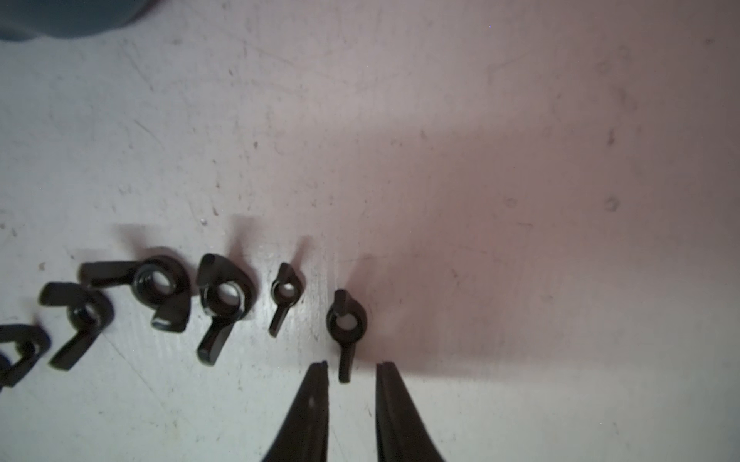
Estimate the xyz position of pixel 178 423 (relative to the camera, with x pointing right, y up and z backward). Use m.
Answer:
(-0.085, -0.085, -0.122)

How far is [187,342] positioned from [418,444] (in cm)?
10.2

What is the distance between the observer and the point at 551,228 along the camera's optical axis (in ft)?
0.309

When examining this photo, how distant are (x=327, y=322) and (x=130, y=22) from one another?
11.7 cm

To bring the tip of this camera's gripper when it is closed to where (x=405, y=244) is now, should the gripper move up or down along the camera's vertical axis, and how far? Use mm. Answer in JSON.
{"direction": "up", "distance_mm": 46}

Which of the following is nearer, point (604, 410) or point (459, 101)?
point (459, 101)

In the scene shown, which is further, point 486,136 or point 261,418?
point 261,418

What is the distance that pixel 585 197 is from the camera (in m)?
0.091

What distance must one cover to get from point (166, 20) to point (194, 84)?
19 mm

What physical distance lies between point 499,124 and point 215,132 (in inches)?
3.86

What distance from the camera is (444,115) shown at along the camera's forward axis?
87mm

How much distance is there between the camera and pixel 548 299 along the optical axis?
0.100 meters

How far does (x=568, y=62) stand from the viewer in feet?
0.271

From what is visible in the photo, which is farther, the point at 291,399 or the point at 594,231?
the point at 291,399

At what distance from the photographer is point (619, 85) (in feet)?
0.273

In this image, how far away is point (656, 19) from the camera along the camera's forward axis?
7.9 centimetres

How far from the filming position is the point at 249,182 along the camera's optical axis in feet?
0.311

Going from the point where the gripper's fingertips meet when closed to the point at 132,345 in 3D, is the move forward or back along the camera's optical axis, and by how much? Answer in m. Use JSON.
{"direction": "forward", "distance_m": 0.019}

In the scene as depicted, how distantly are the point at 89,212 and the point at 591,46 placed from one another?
0.185 m

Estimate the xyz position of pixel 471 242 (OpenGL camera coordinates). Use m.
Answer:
(0.042, -0.004, -0.096)

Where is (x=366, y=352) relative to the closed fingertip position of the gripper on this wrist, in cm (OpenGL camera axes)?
(0.3, 0.3, -1.3)

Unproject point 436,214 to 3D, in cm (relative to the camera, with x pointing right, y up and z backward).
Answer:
(2.9, 0.6, -9.5)

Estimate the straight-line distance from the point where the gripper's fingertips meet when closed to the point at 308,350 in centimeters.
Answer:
2.6

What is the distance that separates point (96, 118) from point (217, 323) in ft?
0.267

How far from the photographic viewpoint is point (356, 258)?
3.92 inches
